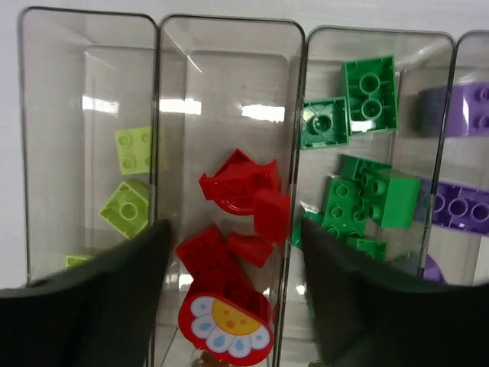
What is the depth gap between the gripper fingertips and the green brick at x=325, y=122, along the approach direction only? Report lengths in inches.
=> 3.1
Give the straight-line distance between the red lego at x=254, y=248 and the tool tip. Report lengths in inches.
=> 3.1
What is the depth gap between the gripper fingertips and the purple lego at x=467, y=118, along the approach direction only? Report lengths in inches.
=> 2.5
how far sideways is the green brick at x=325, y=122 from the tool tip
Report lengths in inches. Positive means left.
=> -2.3
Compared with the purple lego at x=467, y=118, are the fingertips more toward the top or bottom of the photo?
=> bottom
